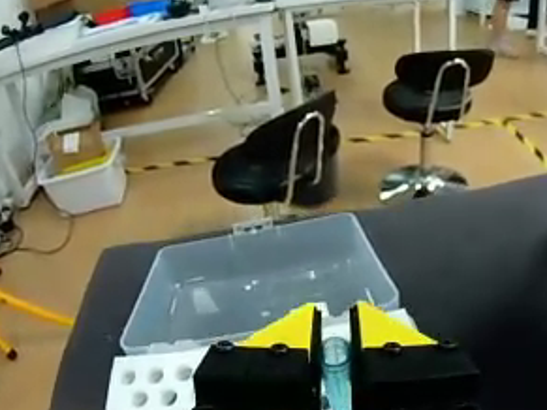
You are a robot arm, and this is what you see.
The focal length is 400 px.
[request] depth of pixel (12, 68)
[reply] Looks like 1.456 meters.
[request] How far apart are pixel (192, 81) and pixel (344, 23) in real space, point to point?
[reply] roughly 2.049 meters
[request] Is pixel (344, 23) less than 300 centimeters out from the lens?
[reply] nope
